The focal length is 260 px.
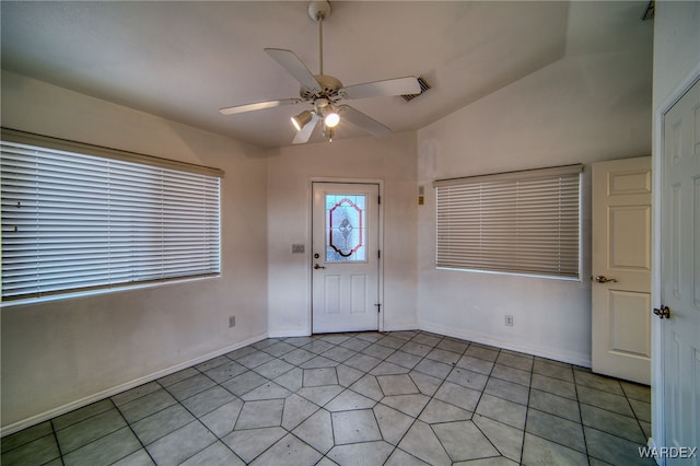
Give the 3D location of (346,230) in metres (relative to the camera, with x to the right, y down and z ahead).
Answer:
(-0.05, -0.04, 3.51)

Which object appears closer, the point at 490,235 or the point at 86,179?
the point at 86,179

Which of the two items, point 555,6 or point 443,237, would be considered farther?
point 443,237

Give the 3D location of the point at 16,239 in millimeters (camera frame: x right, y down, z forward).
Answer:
(-2334, 42, 1829)

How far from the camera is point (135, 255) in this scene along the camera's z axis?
7.84 ft

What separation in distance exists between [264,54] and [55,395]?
2.95 meters

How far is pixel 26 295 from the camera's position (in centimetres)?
188

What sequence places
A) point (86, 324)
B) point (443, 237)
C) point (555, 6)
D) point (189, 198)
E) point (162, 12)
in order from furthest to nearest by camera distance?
point (443, 237), point (189, 198), point (86, 324), point (555, 6), point (162, 12)

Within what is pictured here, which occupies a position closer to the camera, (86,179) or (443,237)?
(86,179)

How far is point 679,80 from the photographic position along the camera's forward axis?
1.30m

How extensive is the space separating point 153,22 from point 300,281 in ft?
8.91

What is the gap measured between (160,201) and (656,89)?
12.5 ft

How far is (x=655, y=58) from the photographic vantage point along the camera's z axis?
1521 millimetres

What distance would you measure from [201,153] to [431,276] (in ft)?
10.3

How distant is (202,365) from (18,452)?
121 cm

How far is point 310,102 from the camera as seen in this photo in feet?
5.09

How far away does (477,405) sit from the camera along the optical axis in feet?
6.67

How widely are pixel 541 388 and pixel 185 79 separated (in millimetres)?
3831

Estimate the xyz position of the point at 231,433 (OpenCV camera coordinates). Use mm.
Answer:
(-804, 1360, 1769)

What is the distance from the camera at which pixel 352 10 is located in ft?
5.01

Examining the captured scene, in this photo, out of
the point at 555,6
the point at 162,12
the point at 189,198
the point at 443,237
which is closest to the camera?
the point at 162,12

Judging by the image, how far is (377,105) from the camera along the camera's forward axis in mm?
2654

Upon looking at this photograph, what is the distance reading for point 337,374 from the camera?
8.18 ft
